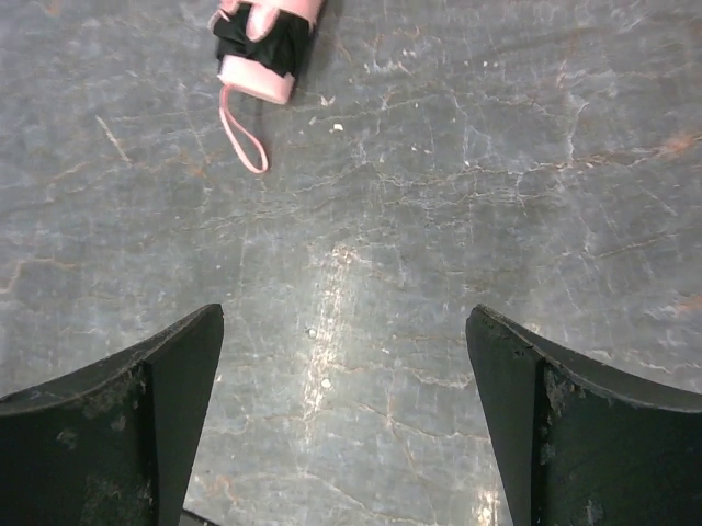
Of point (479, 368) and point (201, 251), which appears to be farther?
point (201, 251)

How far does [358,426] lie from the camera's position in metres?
0.332

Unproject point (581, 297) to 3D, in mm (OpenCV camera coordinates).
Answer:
(156, 22, 286)

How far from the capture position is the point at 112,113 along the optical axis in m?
0.414

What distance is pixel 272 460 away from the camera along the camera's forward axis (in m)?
0.354

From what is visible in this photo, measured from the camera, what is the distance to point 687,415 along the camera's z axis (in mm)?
53

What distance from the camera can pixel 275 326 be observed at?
355mm

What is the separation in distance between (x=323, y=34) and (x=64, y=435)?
0.353 meters

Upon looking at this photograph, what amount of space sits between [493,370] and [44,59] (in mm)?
542

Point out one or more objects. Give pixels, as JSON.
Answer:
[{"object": "black band", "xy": [265, 42]}]

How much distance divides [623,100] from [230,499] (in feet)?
1.402

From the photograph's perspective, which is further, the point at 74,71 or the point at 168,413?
the point at 74,71

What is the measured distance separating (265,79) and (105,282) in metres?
0.250

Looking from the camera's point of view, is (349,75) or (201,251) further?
(201,251)

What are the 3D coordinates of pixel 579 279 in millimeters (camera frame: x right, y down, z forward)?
(155, 10, 286)

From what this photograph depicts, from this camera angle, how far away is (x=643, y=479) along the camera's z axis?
2.47 inches

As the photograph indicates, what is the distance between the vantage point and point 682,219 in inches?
10.58

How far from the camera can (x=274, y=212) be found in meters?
0.358
